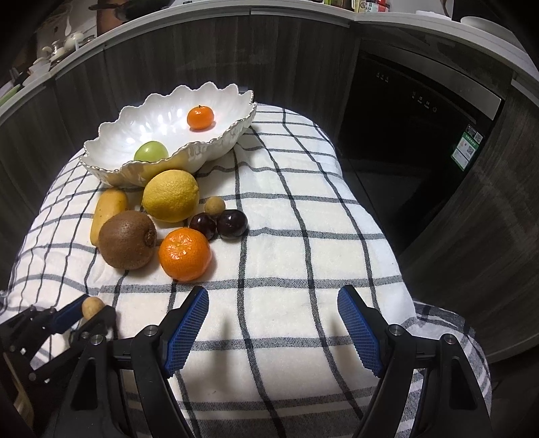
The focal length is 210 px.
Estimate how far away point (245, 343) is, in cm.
14.4
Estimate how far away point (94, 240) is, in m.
0.163
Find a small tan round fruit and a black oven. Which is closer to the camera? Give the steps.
Small tan round fruit: at (214, 206), depth ≈ 20.3 cm
Black oven: at (418, 122), depth ≈ 35.1 cm
Comparison: 20.3 < 35.1
Answer: small tan round fruit
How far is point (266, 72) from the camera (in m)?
0.613
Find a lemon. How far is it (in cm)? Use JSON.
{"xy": [171, 195], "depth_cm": 17.5}
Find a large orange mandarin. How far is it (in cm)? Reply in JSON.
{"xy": [184, 251], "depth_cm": 15.3}
